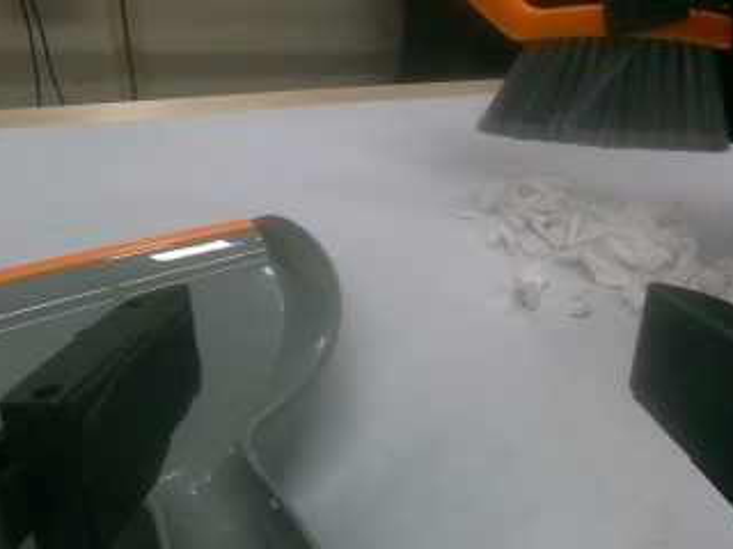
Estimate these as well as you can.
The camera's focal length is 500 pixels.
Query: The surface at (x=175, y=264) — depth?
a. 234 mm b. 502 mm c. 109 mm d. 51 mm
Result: a
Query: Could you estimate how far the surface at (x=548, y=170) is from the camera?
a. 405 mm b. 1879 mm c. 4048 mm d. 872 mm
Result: a
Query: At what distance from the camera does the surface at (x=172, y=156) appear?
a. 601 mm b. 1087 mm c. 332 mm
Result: c
